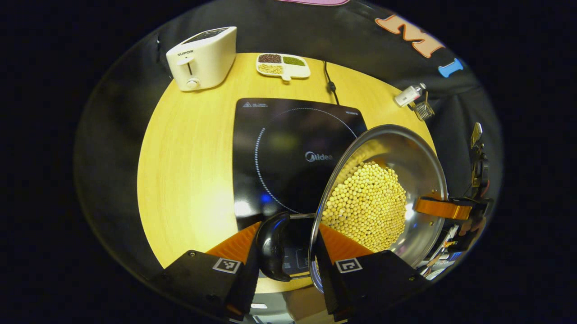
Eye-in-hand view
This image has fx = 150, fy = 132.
(1) the cooktop at (288, 149) or point (396, 140) nearer to camera
Solution: point (396, 140)
(2) Given point (374, 111) and the pot at (382, 198), return the one closer to the camera.
Solution: pot at (382, 198)
(3) I'm wondering how far the cooktop at (288, 149) is from the pot at (382, 198). I need it in inches. Digits only.
Solution: 6.7
